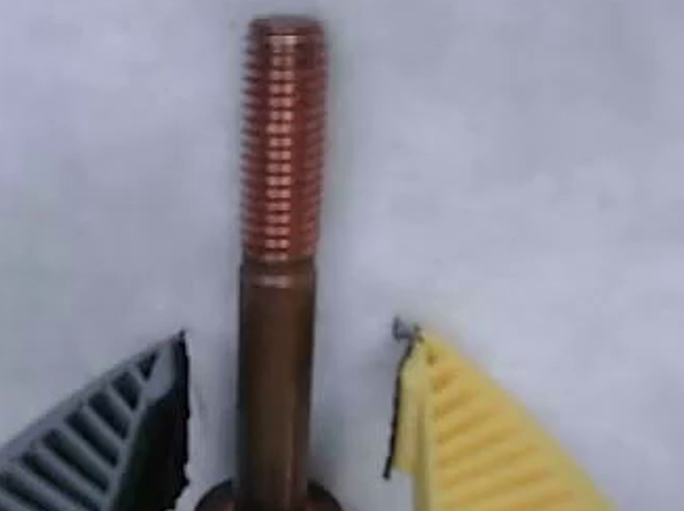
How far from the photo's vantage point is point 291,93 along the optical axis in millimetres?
103

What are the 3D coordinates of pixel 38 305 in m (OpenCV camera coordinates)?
(-0.041, 0.007, 0.126)

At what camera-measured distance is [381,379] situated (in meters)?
0.125

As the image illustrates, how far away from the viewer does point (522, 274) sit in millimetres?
117

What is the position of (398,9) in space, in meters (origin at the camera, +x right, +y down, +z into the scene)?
(0.006, -0.027, 0.105)

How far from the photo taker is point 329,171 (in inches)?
4.47

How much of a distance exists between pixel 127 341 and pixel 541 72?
6.3 centimetres

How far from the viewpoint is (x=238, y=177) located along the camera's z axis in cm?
11.5

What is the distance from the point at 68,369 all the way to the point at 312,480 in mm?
37

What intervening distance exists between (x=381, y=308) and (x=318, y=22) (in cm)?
3.7

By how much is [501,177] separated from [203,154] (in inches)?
1.39

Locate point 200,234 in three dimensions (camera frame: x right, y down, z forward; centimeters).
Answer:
(-1.8, -0.3, 11.9)

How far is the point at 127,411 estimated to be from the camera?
0.355 feet

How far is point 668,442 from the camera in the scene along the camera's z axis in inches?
4.89

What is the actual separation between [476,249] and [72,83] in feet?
0.172

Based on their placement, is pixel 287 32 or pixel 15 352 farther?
pixel 15 352

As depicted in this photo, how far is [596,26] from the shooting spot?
0.341ft

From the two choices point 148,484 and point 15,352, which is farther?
point 15,352

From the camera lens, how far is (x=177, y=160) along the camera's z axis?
0.115m

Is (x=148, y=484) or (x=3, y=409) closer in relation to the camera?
(x=148, y=484)

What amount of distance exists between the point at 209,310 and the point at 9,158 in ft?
0.106
